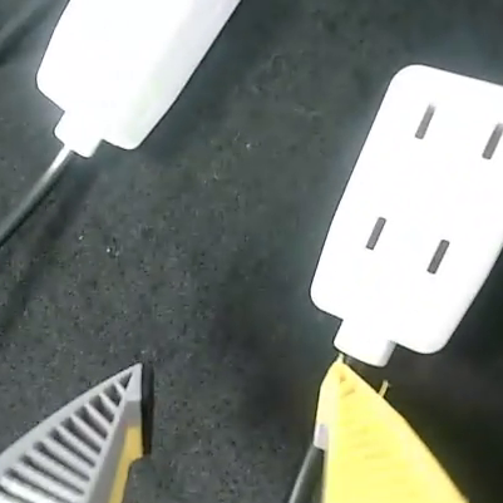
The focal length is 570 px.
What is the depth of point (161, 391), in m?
0.149
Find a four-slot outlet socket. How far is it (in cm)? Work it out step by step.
Pixel: (434, 207)
Edge pixels: (351, 355), (488, 82)
Size in pixels = √((488 - 351)² + (355 - 82)²) = 305 px
Physical size ≈ 5.6 cm
Depth = focal length · physical size / size in pixels = 570 · 5.6 / 305 = 10.5 cm
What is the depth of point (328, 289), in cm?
11.5
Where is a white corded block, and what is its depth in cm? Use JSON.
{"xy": [133, 57], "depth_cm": 13.0}
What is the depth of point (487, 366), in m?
0.121
